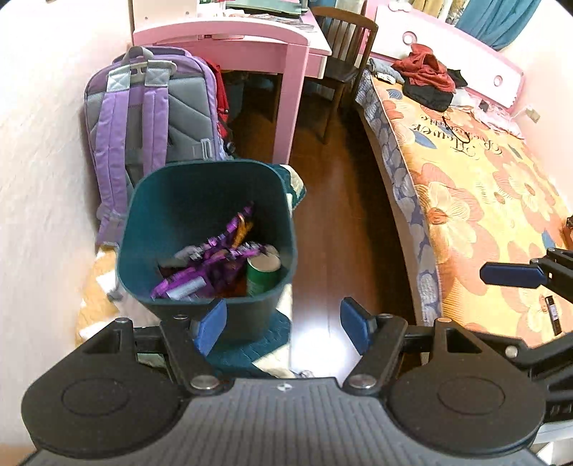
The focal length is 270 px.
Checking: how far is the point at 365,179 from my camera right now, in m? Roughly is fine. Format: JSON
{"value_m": 1.39}
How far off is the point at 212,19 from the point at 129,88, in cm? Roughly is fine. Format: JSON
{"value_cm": 31}
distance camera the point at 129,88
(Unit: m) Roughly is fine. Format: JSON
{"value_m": 0.39}
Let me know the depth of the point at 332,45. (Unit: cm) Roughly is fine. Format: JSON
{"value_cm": 136}
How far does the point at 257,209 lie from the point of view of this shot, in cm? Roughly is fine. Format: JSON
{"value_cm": 45}
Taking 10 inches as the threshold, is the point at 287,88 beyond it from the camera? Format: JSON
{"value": true}
